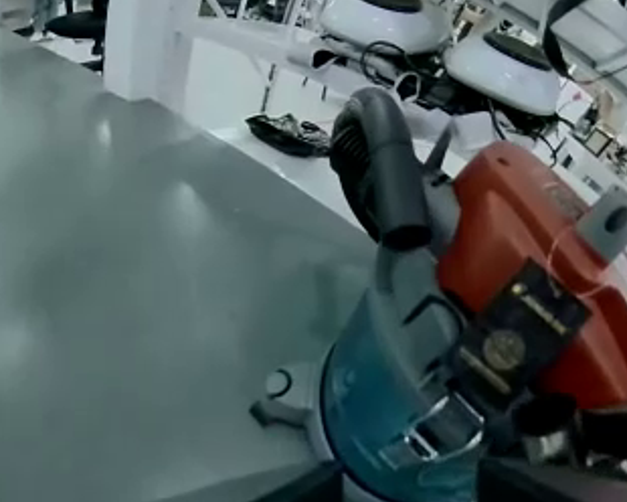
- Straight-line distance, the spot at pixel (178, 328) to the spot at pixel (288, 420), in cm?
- around 23.9 centimetres
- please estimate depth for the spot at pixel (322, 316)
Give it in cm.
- around 56.7 centimetres
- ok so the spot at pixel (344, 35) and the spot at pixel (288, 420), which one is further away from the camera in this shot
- the spot at pixel (344, 35)
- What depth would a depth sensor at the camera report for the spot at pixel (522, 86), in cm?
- around 51.3 centimetres
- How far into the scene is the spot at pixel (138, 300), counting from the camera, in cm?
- around 51.9 centimetres
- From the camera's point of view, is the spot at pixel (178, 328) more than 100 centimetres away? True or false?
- false
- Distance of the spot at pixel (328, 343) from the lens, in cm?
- around 52.6 centimetres
